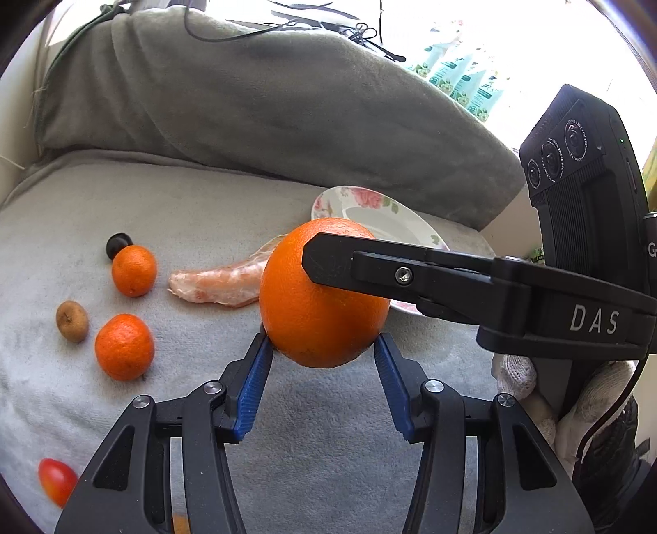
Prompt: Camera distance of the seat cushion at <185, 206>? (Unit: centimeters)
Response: about 21.8 cm

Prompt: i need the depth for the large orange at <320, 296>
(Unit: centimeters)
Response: about 9.6 cm

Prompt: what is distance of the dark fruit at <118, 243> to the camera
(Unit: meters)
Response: about 0.149 m

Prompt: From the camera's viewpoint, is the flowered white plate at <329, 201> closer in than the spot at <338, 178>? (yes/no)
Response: yes

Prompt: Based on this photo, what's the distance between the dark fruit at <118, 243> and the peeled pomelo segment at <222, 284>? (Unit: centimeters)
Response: about 9.8 cm

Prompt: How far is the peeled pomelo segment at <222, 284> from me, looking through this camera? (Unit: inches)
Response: about 6.3 in

